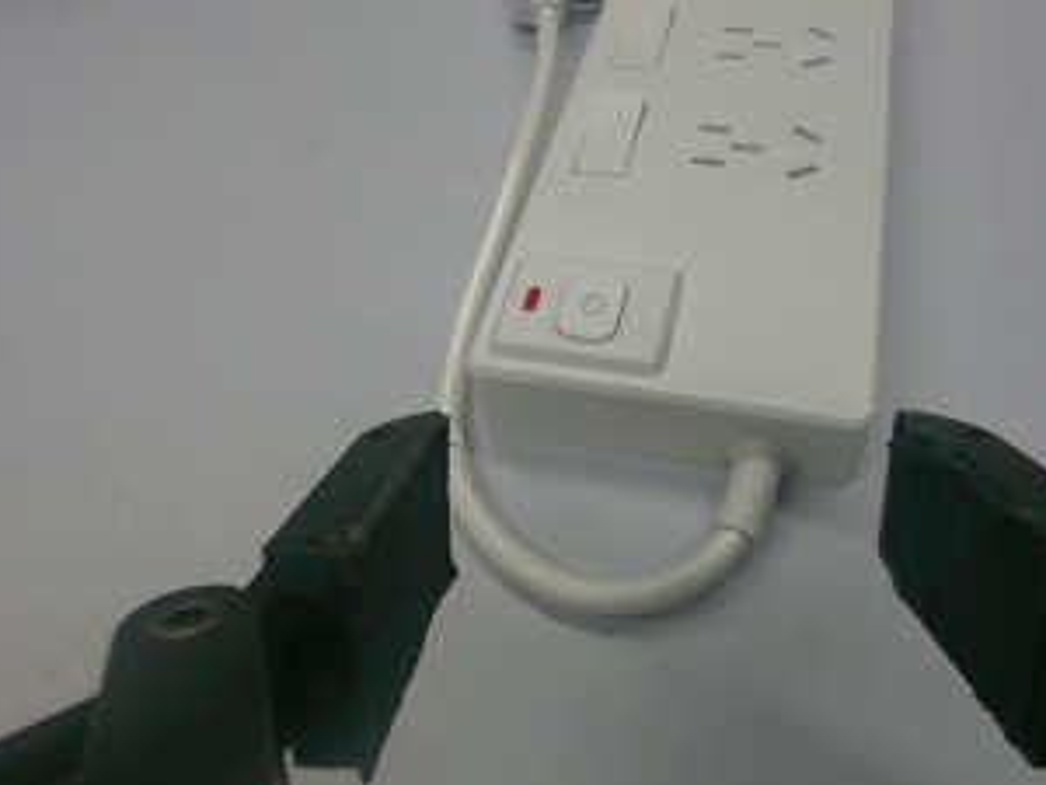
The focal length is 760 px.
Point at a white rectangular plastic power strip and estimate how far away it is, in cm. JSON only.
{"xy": [678, 333], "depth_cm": 16.3}
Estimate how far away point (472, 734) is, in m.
0.147
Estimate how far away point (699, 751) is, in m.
0.142
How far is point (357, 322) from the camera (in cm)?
20.5
